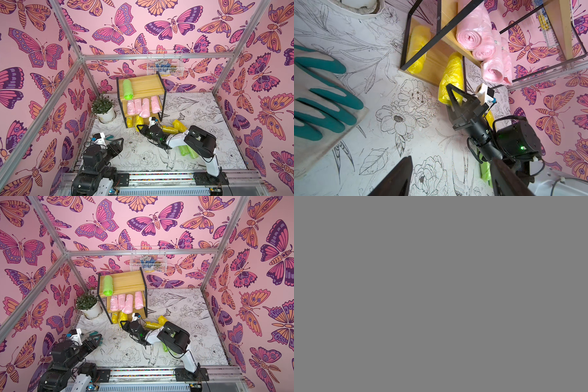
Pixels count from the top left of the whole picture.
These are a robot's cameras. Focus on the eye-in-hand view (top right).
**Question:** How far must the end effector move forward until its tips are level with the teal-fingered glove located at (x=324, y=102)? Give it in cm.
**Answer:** 9.9

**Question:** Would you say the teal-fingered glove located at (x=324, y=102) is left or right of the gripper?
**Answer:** left

